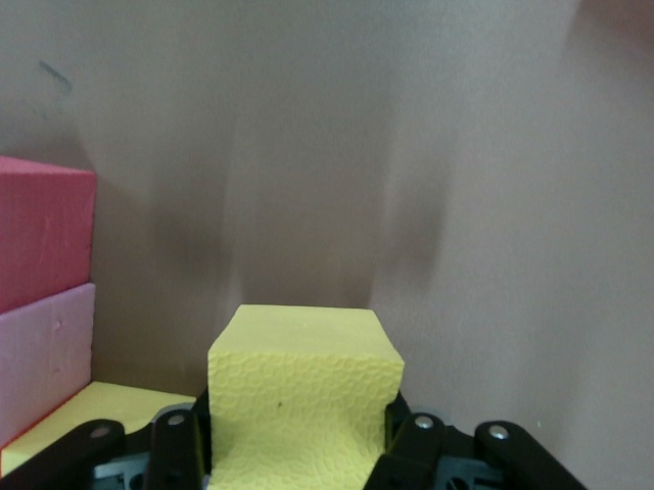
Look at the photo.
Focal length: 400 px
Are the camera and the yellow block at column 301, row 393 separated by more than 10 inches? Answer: no
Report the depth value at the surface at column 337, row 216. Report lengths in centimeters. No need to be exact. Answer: approx. 20 centimeters
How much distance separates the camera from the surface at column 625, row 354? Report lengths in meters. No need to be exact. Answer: approx. 0.20 meters
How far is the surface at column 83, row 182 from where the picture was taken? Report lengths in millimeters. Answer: approx. 198 millimeters
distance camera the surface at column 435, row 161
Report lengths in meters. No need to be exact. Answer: approx. 0.19 meters
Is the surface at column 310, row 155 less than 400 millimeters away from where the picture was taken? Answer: yes
